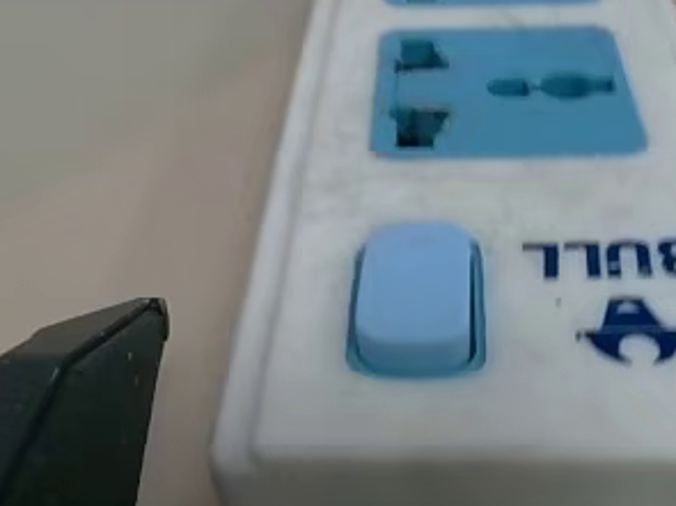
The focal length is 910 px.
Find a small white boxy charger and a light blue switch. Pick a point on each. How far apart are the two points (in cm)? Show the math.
Small white boxy charger: at (537, 410), depth: about 7.5 cm
Light blue switch: at (418, 278), depth: about 8.4 cm
Difference in the image plane: about 1.4 cm
Depth difference = 8.4 - 7.5 = 0.9 cm
Straight-line distance = sqrt(difference in the image plane^2 + depth difference^2) = sqrt(1.4^2 + 0.9^2) = 1.7 cm
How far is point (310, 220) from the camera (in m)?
0.097
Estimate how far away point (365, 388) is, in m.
0.078
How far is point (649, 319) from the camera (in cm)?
8.2
